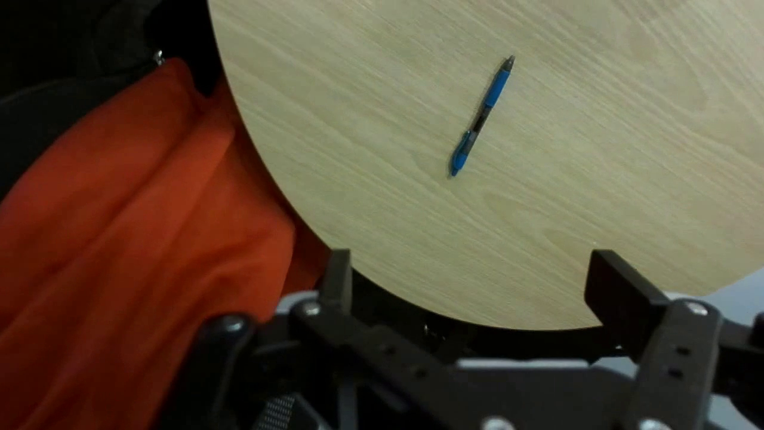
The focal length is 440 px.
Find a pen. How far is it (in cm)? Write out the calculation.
Pixel: (480, 120)
Opposite edges: (450, 175), (514, 56)
Size in the image = sqrt((514 - 450)**2 + (175 - 56)**2) = 135 px
Physical size ~ 14.3 cm
Distance from the camera = focal length * physical size / size in the image = 440 * 14.3 / 135 = 46.6 cm
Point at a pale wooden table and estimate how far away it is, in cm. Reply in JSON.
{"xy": [627, 180], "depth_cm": 56.6}
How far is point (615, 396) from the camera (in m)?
0.087
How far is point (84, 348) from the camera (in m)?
0.327
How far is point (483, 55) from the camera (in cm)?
44.6
